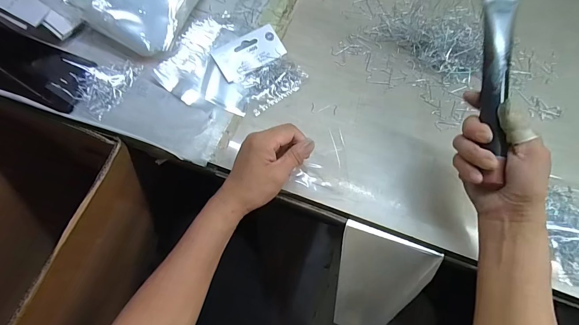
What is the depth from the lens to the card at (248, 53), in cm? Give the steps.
Edge pixels: (219, 69), (278, 37)
Real span across the view ~ 9.7 cm
Span in the image = sqrt((278 - 219)**2 + (69 - 37)**2) = 67 px
Focal length ~ 320 px
Depth = focal length * real span / span in the image = 320 * 9.7 / 67 = 46.3 cm
